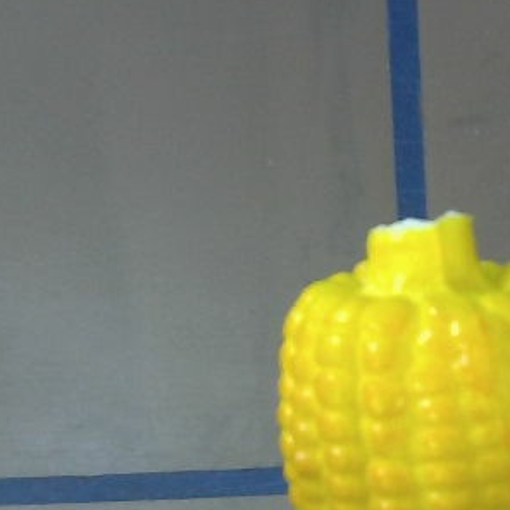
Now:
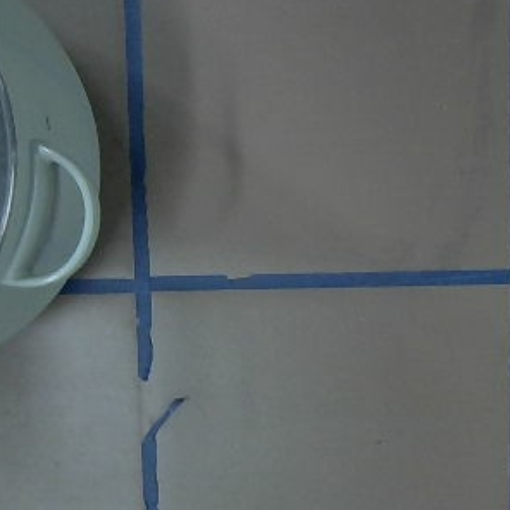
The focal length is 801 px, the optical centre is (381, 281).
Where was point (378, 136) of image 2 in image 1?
[126, 206]
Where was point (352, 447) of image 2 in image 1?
out of view
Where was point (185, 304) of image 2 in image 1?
out of view
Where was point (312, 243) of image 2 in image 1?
[13, 413]
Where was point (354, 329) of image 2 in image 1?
out of view
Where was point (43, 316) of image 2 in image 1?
out of view
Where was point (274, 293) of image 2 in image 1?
out of view
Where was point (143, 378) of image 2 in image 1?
out of view
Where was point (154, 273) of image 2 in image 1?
out of view
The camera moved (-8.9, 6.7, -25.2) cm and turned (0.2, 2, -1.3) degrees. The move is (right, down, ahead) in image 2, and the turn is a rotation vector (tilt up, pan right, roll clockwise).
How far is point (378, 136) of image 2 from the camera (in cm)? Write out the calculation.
Match in image 1: (126, 206)
Lens distortion: small
With the camera's turn undone = (126, 206) rotated by (-0.2, -2, 1.3) degrees = (97, 202)
Shift in x = 97 - 378 = -281 px
Pixels from centre = 97 - 381 = -284 px
Depth = (focal length * move right - pixels from centre * move ahead) / shift = (801 * (-8.9) - (-284) * (-25.2)) / (-281) = (-7128.9 - 7156.8) / (-281) = -14285.7 / (-281) = 50.8 cm
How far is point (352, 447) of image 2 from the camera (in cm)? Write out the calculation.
Match in image 1: out of view, so can't triangulate
Estimated depth: about 52.9 cm
